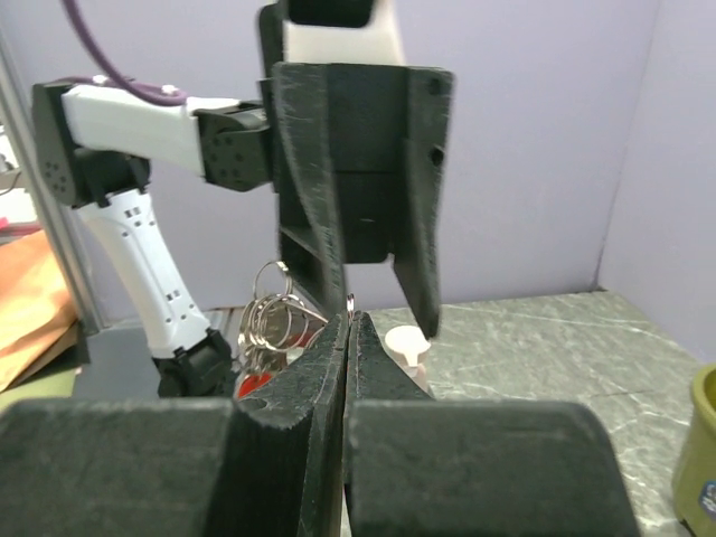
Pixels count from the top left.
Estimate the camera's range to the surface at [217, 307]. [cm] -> around 87.5cm
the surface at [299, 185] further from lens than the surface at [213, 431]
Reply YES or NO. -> YES
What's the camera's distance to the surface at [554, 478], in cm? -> around 3.0cm
